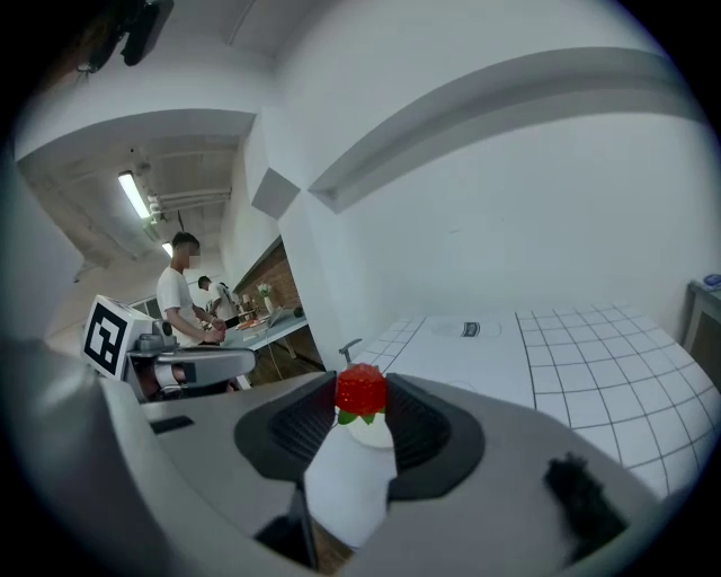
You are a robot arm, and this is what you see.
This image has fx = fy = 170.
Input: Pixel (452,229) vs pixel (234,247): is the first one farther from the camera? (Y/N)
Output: N.
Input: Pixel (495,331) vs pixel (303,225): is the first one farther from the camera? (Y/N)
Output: N.
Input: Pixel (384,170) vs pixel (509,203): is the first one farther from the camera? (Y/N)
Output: Y.
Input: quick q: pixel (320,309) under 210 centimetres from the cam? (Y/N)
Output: Y.
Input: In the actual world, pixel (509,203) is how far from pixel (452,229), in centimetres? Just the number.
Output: 23.0
